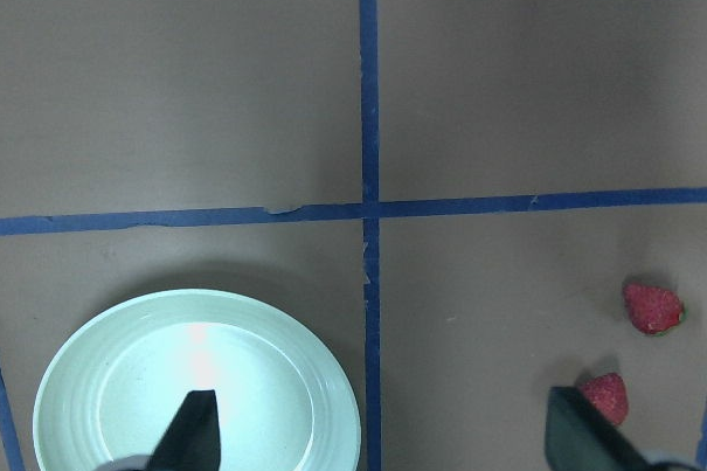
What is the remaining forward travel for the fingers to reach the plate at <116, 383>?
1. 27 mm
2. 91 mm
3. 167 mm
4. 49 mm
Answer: 3.
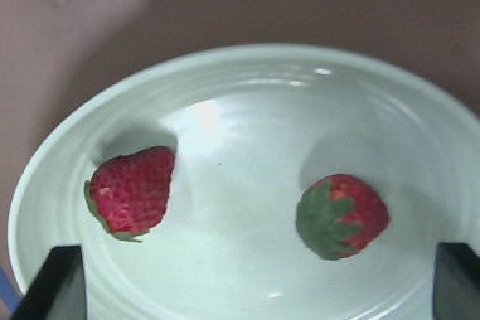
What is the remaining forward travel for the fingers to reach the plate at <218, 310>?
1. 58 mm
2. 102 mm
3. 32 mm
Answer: 2.
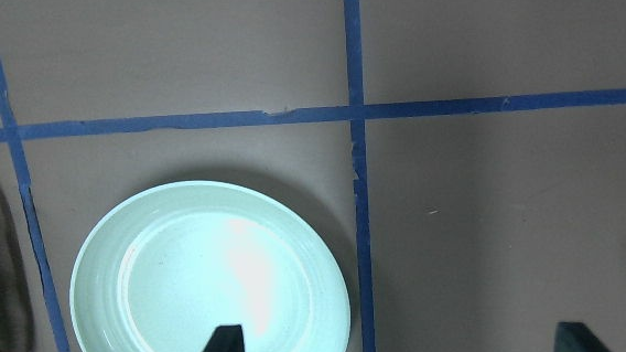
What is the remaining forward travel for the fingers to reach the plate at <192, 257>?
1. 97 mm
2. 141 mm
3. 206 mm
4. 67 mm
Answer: 3.
